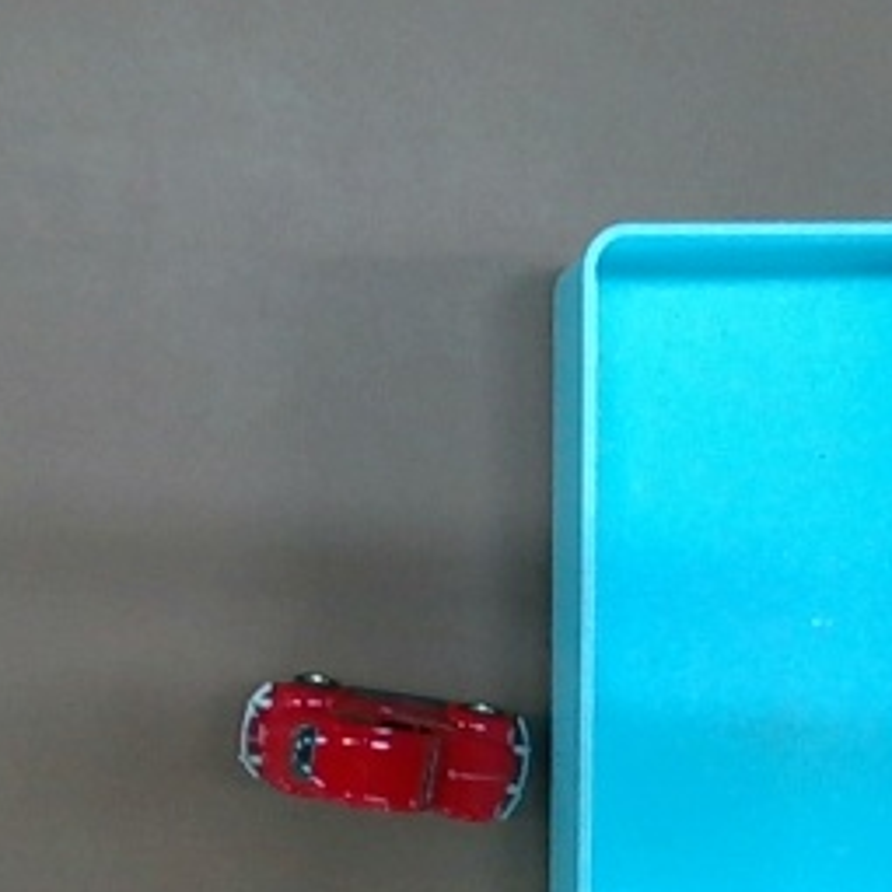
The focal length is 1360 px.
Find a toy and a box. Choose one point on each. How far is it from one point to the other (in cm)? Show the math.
Toy: pixel (383, 750), depth ≈ 52.6 cm
Box: pixel (841, 634), depth ≈ 55.8 cm
Difference across the image ≈ 19.6 cm
Depth difference = 55.8 − 52.6 = 3.2 cm
Distance = √(difference across the image² + depth difference²) = √(19.6² + 3.2²) = 19.9 cm
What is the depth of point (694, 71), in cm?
53.5
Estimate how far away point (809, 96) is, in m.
0.54
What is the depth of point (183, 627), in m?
0.56
